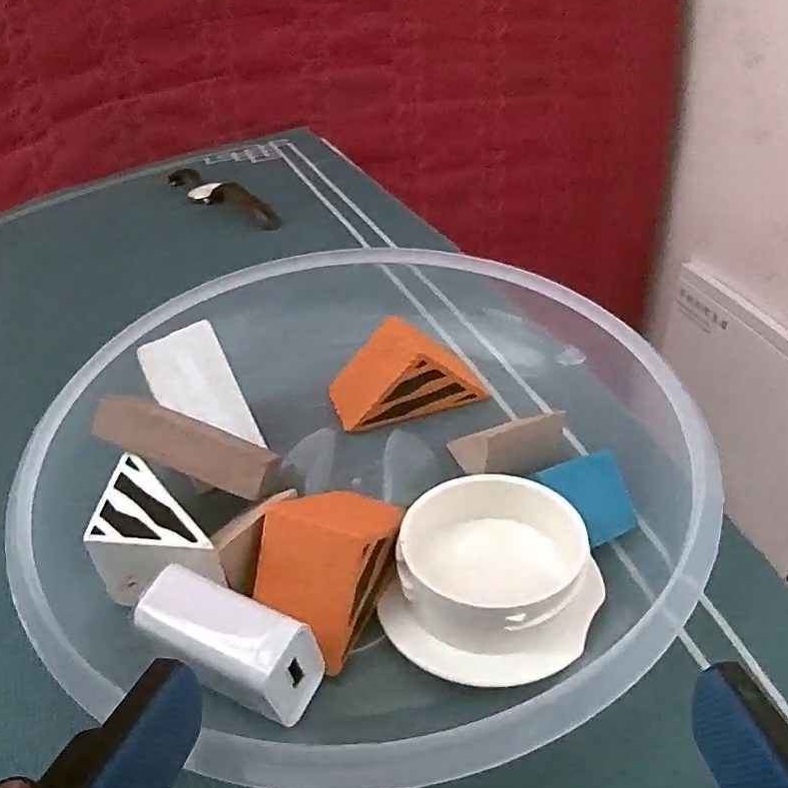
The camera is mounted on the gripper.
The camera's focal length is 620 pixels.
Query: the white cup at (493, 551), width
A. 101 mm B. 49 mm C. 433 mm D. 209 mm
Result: B
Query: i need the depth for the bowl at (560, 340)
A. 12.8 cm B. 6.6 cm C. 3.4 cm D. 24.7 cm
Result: D
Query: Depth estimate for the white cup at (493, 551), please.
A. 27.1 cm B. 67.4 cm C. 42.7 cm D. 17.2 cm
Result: D
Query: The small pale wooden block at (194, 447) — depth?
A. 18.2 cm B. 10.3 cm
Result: A
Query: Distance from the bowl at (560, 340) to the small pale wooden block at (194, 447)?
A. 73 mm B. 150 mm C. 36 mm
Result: B
